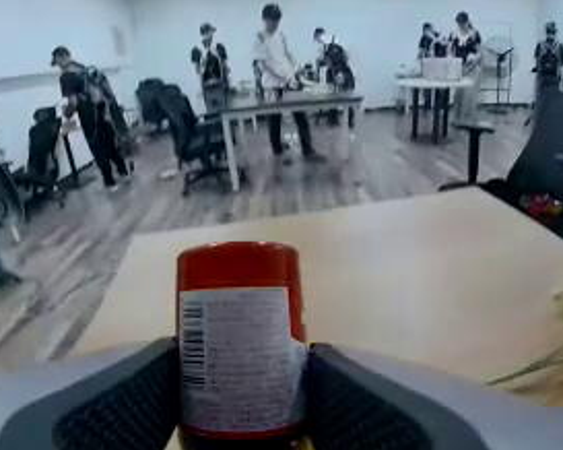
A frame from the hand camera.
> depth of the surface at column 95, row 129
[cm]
About 321.6 centimeters.
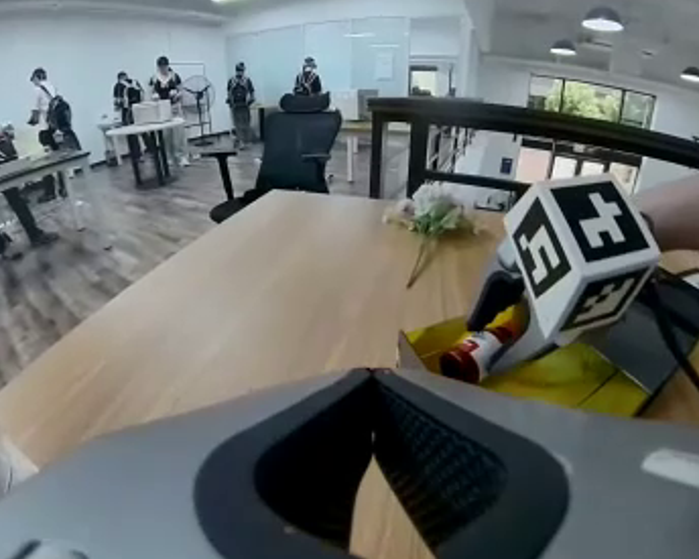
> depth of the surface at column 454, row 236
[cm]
About 62.8 centimeters.
